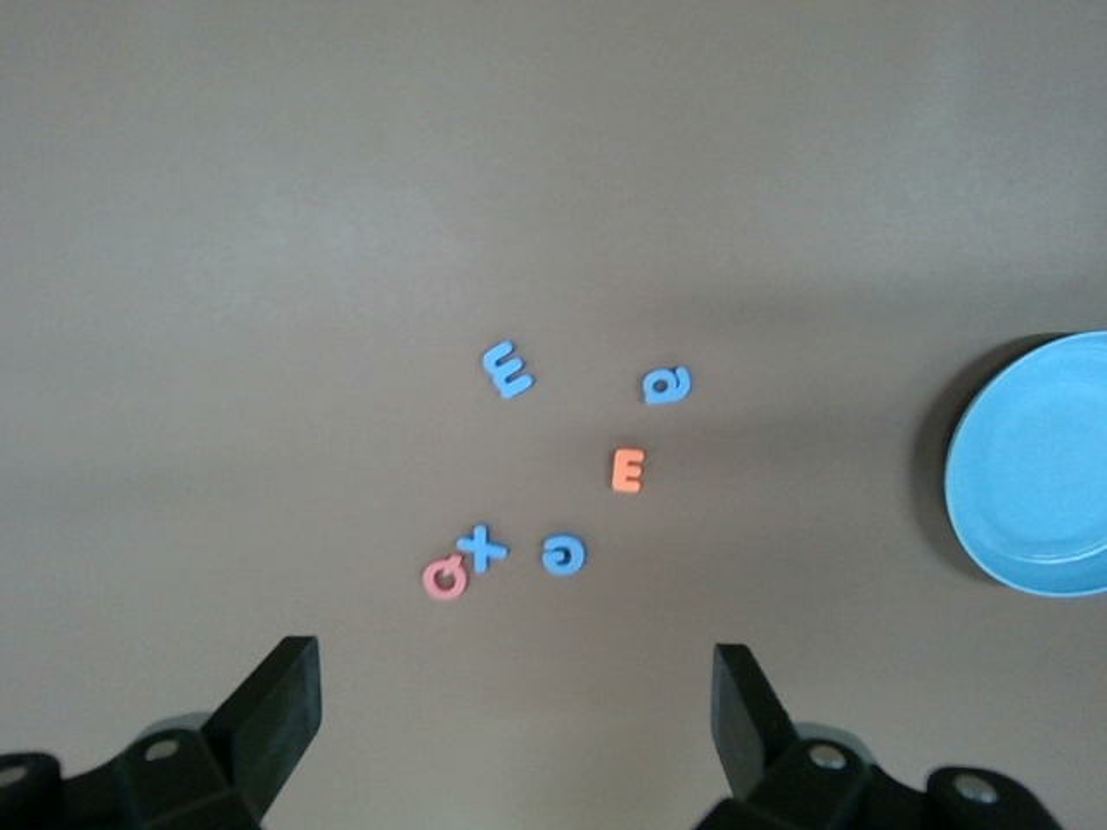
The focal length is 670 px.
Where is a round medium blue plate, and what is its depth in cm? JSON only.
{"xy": [1038, 466], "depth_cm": 49.4}
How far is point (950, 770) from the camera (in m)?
0.101
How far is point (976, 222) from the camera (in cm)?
46.3
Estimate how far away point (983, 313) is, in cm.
47.6
